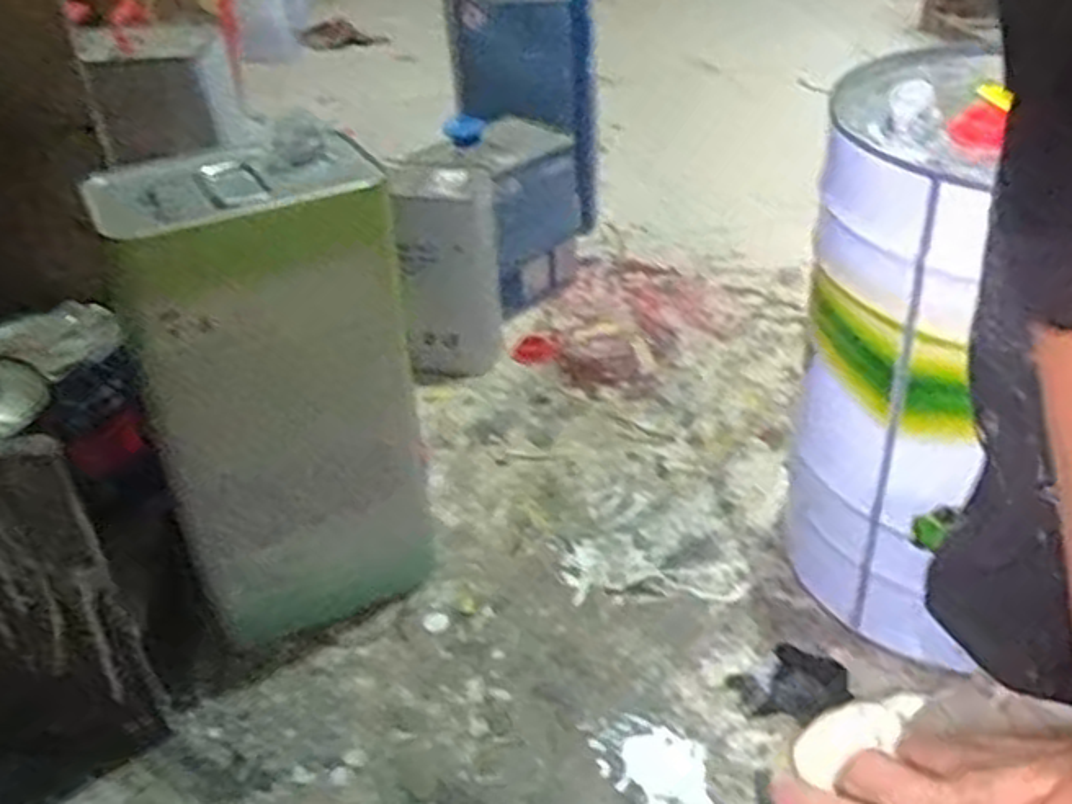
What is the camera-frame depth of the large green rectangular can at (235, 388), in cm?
69.3
